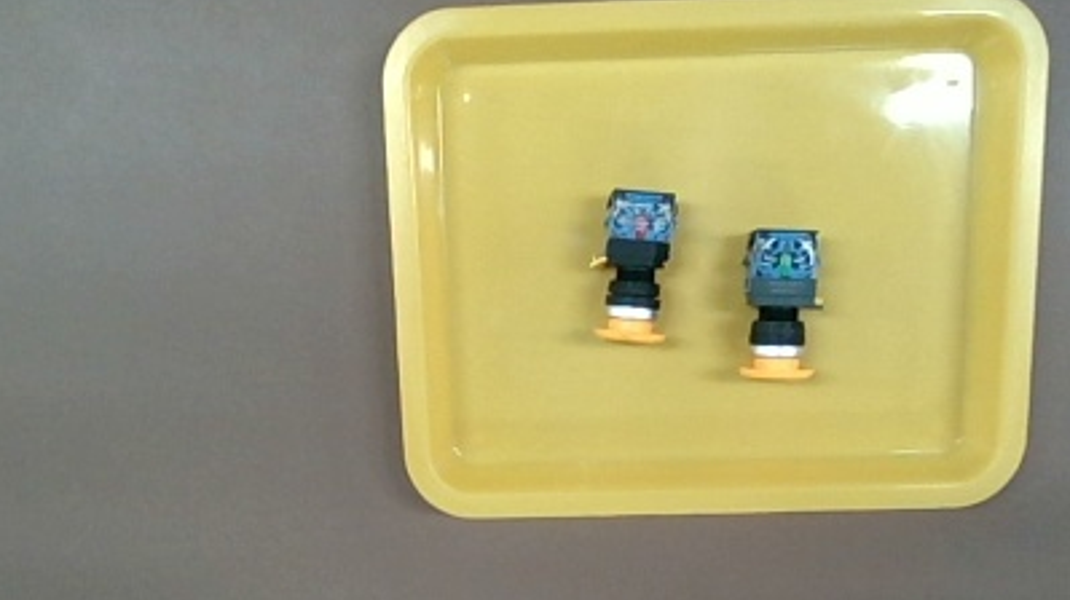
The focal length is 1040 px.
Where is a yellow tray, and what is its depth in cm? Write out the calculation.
Position in the image: (872, 119)
Endpoints: (395, 266), (1035, 245)
Size in the image = √((1035 - 395)² + (266 - 245)²) = 640 px
Physical size ≈ 33.1 cm
Distance = focal length · physical size / size in the image = 1040 · 33.1 / 640 = 53.8 cm
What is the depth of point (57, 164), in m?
0.57
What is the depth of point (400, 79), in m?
0.52
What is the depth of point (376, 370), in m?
0.58
